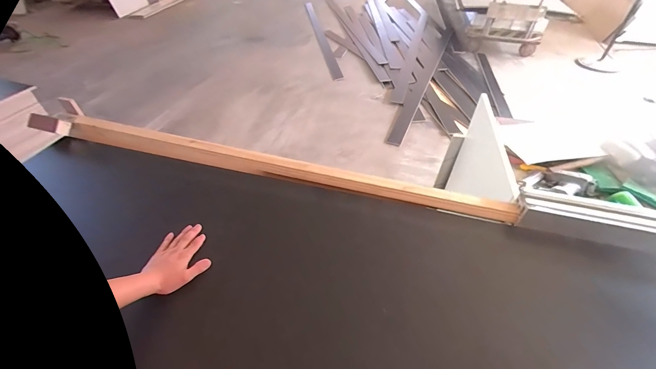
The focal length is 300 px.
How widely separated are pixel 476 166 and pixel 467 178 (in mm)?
77

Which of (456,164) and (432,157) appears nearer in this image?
(456,164)

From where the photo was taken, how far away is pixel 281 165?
2.827ft

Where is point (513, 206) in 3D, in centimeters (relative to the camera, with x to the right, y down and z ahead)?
(45.2, 5.2, 73.3)

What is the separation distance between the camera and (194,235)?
0.707m

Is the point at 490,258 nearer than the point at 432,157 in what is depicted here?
Yes

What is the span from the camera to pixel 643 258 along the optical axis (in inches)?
26.31

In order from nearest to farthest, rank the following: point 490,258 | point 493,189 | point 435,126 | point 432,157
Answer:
point 490,258, point 493,189, point 432,157, point 435,126

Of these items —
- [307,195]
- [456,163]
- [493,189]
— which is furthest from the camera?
[456,163]

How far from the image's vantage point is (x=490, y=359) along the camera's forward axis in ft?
1.768

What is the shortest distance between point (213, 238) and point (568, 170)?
1089 millimetres

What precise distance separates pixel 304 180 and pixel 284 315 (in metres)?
0.367

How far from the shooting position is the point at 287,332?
0.591 metres

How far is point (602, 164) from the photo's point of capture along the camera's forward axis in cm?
101.2

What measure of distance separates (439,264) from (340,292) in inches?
9.11

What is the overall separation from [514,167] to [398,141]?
153.3 cm

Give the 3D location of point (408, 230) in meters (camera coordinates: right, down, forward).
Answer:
(0.190, 0.108, 0.710)

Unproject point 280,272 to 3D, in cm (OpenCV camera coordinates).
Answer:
(-9.5, 17.5, 60.0)

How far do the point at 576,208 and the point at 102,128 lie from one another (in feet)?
4.520

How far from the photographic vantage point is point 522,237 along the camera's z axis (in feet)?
2.260

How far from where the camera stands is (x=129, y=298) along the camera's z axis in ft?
1.847

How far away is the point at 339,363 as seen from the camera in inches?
22.18
